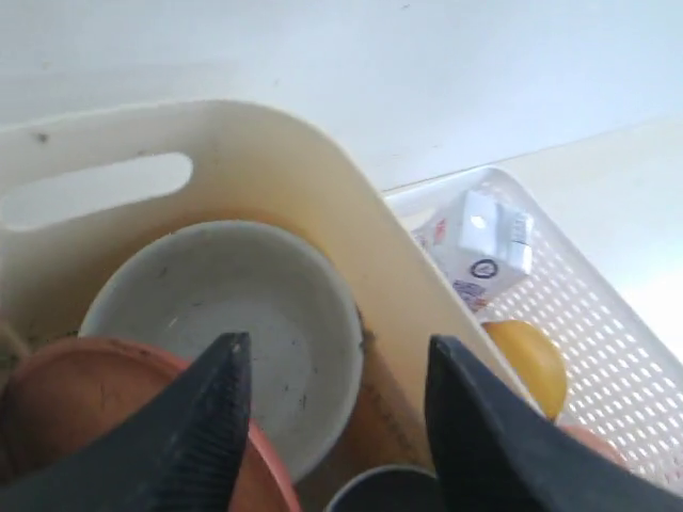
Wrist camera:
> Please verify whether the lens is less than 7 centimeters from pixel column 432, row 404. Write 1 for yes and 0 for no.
0
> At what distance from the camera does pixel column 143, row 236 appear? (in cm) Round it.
About 26 centimeters.
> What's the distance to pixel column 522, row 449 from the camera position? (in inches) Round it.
It's roughly 3 inches from the lens.
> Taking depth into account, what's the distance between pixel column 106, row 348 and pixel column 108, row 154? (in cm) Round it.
Just about 8 centimeters.
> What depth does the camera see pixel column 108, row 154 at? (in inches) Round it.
Looks like 8 inches.
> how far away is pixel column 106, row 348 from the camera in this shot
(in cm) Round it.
It's about 17 centimeters away.
